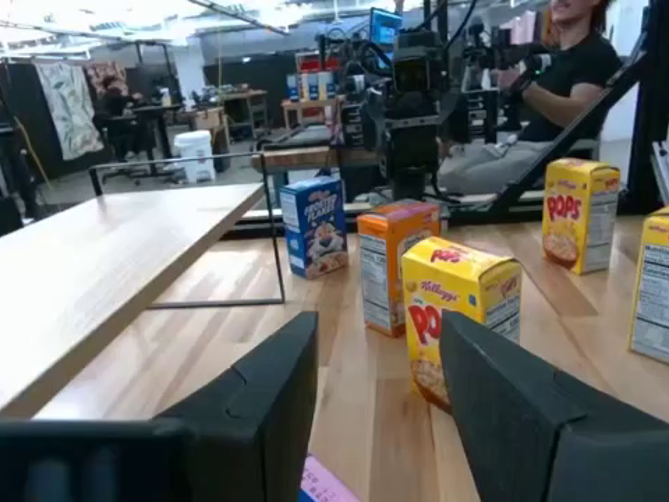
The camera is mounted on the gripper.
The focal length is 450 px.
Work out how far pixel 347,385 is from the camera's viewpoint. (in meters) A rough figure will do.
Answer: 0.39 m.
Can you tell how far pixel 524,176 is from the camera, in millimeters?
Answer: 705 mm.
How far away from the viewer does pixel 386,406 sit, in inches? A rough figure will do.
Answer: 14 in.
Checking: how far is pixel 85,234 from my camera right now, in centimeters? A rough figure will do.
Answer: 37 cm.
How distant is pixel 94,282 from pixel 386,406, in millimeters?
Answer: 229 mm.
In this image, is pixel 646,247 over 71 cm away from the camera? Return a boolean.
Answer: False
